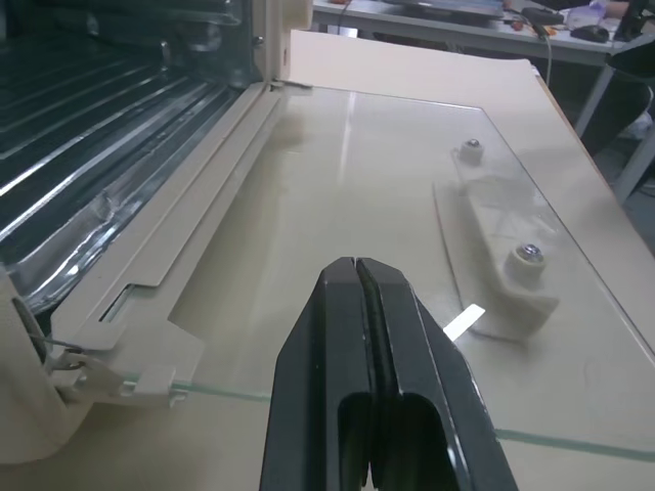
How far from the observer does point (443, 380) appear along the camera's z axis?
6.1cm

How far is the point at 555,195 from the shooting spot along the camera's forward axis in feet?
0.93

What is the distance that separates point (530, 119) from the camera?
40.0 centimetres

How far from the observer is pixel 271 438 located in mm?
57

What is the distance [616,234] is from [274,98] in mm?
238

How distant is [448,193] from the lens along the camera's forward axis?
0.844ft

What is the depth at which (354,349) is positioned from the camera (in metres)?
0.06

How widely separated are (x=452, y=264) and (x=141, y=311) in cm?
14.6

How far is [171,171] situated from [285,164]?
0.10 m

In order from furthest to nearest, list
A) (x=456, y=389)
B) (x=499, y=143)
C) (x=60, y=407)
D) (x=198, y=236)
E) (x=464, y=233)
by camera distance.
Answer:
(x=499, y=143), (x=464, y=233), (x=198, y=236), (x=60, y=407), (x=456, y=389)

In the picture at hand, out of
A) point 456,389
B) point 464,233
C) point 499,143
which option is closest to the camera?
point 456,389

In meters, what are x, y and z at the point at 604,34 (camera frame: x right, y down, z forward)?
(0.679, -0.524, 0.975)

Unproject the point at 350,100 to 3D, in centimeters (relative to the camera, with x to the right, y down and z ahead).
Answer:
(2.2, -13.7, 37.4)

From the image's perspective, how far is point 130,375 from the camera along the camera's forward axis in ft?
0.31

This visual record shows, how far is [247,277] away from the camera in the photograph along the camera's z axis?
6.94 inches

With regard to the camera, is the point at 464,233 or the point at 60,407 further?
the point at 464,233

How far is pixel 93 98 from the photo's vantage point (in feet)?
0.74

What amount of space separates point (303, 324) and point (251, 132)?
0.18 m

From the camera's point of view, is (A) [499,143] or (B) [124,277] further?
(A) [499,143]

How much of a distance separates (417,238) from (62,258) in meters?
0.16

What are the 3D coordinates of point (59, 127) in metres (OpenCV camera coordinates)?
(-0.131, -0.059, 0.195)

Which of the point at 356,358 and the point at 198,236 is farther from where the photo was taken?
the point at 198,236

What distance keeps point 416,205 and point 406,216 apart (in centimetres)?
1.4
